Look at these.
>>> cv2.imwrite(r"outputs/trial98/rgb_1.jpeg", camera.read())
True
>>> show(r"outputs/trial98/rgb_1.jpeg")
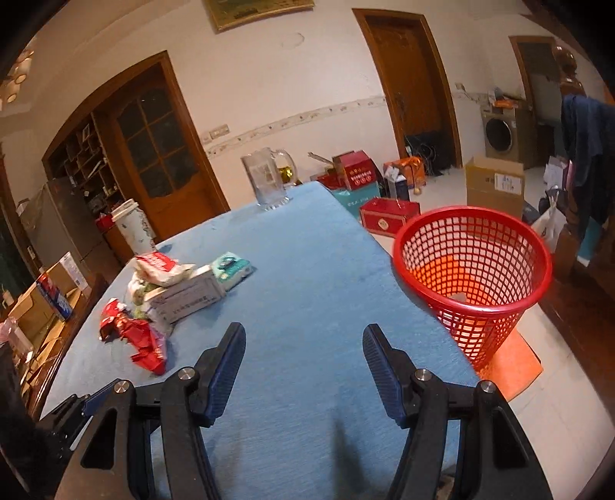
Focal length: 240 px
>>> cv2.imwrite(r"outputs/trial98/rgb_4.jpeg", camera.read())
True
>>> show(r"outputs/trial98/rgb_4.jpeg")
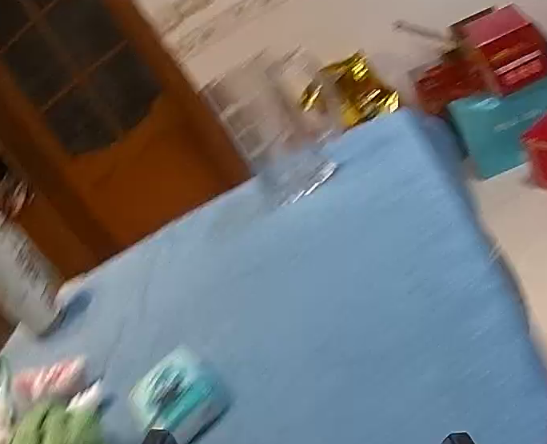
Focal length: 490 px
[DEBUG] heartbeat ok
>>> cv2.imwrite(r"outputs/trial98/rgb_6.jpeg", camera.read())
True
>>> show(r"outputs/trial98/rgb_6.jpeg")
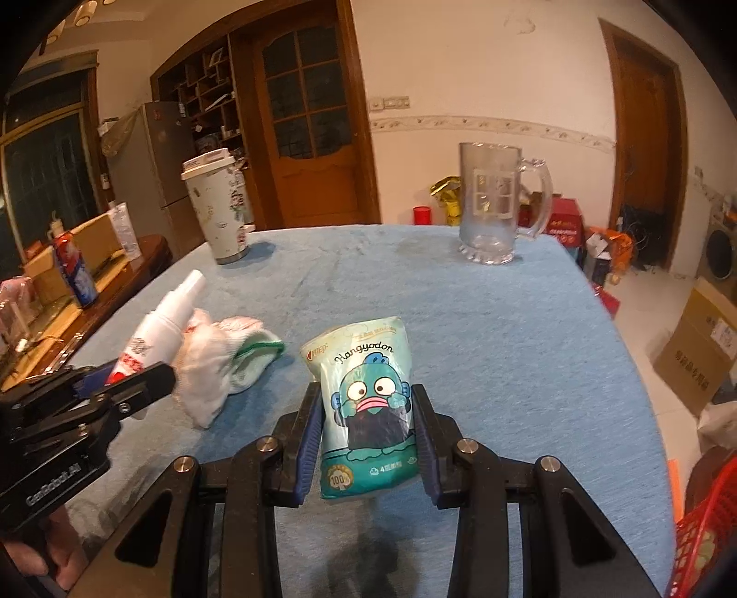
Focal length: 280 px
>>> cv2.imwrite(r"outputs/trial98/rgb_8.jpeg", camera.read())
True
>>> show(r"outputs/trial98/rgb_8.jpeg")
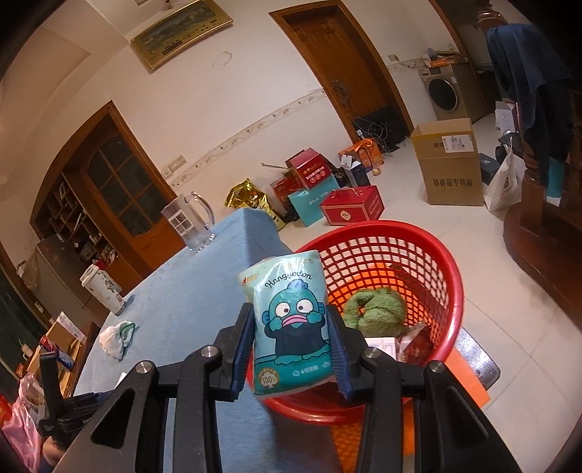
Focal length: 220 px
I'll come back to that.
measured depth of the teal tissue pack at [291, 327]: 0.3 ft
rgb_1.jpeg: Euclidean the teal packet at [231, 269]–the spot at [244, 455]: 0.8 ft
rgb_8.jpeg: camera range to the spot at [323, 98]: 6.3 ft
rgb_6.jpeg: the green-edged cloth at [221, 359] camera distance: 0.6 ft
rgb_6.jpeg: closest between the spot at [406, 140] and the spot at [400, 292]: the spot at [400, 292]
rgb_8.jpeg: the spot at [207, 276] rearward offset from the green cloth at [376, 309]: 0.6 ft
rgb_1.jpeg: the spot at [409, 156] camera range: 7.4 ft
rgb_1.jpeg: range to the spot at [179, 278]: 0.9 ft
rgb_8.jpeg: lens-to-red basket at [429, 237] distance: 0.6 ft
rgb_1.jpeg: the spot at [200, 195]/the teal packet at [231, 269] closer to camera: the teal packet at [231, 269]
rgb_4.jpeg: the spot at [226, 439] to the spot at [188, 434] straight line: 0.1 ft
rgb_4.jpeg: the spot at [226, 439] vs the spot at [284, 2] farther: the spot at [284, 2]
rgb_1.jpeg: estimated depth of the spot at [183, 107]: 5.2 ft
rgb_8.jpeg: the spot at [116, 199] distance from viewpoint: 6.8 ft
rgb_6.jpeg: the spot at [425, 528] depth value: 0.4 ft
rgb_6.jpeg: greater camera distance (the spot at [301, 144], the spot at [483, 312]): the spot at [301, 144]
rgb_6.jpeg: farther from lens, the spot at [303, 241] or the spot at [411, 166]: the spot at [411, 166]
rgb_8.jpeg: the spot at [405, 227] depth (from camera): 0.7 ft
